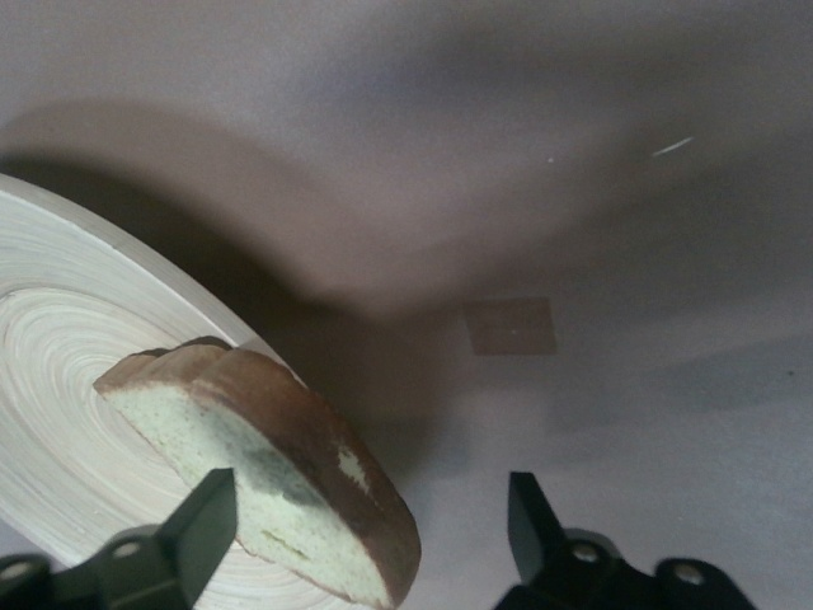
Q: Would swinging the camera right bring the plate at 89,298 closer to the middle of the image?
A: no
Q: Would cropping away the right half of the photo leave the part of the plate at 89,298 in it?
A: yes
